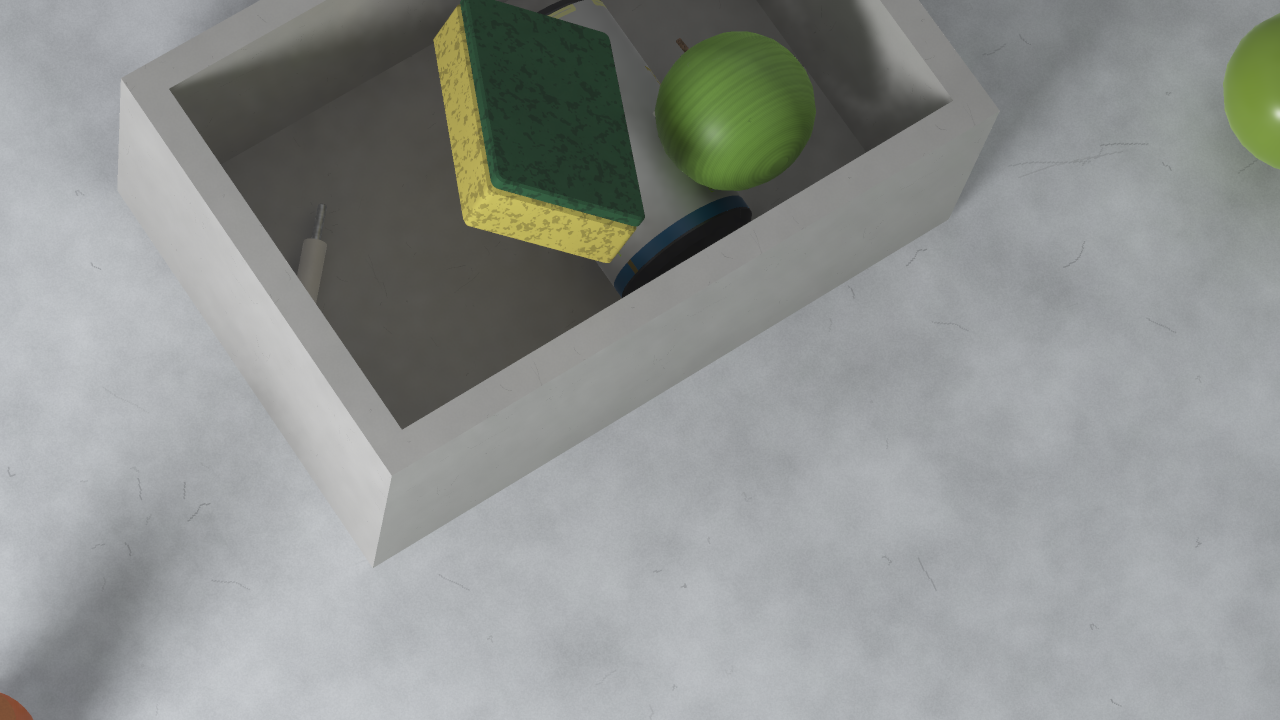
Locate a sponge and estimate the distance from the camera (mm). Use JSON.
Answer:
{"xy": [538, 129], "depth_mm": 1909}

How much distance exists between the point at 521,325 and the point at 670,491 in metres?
0.096

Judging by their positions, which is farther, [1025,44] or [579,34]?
[1025,44]

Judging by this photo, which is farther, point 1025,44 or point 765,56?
point 1025,44

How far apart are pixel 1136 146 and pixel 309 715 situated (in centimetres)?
44.9

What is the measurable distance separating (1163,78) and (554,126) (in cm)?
32.6

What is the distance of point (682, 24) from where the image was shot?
6.820 feet

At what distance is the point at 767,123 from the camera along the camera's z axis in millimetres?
1939

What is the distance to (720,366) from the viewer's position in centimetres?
202.8

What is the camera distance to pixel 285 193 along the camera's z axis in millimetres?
2030

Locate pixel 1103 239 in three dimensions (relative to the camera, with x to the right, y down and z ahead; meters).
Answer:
(0.203, -0.053, 2.070)

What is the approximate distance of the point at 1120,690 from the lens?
1999 millimetres

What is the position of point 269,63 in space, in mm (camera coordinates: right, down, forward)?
(-153, -123, 1959)

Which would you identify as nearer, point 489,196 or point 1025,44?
point 489,196

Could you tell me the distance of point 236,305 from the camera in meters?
1.945

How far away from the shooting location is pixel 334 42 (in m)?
1.985

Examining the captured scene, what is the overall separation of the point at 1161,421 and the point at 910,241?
13.4cm

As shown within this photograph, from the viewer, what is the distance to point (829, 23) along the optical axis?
202.6 cm
